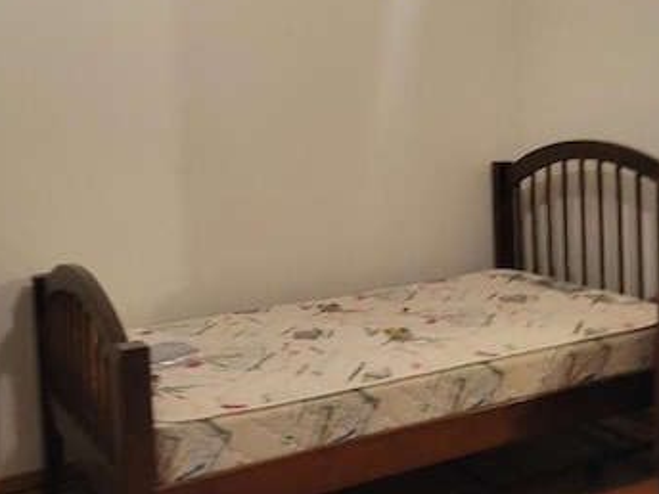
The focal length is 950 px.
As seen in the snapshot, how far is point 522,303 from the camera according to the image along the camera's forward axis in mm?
3331

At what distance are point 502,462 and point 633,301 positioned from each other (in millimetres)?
706

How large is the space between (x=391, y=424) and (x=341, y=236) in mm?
1195

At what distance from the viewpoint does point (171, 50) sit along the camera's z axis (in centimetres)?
328

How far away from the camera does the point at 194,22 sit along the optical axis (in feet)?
10.9

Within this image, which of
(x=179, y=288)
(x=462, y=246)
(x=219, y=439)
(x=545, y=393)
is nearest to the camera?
(x=219, y=439)

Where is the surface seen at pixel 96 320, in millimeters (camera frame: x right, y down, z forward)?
(-570, 180, 2339)

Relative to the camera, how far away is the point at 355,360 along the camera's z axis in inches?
108

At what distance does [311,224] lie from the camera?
3.61 m

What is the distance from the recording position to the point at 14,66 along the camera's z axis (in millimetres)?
3038

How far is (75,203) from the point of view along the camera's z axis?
3.18 meters

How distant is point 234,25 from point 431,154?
3.21 ft

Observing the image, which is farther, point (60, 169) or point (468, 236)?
point (468, 236)

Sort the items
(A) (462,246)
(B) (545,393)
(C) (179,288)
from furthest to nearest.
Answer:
(A) (462,246)
(C) (179,288)
(B) (545,393)

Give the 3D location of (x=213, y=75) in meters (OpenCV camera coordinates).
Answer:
(-0.41, -0.61, 3.36)

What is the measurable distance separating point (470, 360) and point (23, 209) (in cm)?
151

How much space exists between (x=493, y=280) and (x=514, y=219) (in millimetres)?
375

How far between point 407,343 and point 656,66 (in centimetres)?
141

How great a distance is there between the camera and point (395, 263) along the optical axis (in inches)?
151

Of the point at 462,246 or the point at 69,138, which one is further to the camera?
the point at 462,246

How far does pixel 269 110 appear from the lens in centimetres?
348

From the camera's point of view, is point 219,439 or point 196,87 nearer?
point 219,439

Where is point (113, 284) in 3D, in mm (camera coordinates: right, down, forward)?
(-738, 127, 3264)
